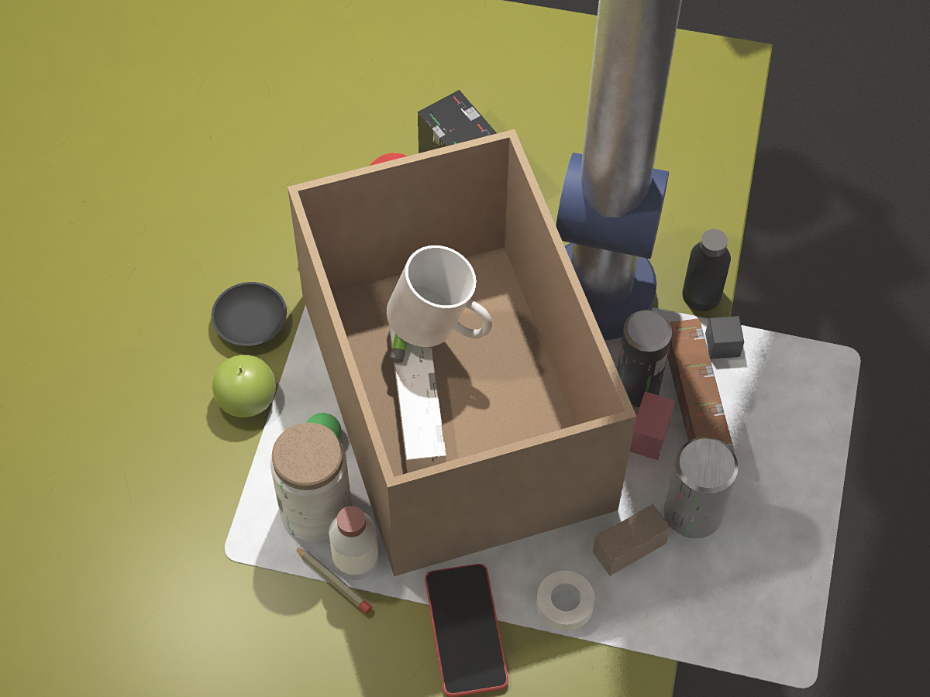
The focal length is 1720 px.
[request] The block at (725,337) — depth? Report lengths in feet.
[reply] Estimated at 6.5 feet.
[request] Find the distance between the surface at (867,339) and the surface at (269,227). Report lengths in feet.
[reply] Close to 3.8 feet.
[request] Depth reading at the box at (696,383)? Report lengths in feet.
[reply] Roughly 6.4 feet.
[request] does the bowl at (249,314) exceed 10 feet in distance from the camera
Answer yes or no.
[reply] no
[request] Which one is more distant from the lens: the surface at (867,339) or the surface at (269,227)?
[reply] It would be the surface at (867,339).
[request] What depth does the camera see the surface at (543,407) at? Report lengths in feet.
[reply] It's about 6.5 feet away.
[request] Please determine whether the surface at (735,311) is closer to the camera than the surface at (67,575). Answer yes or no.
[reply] no
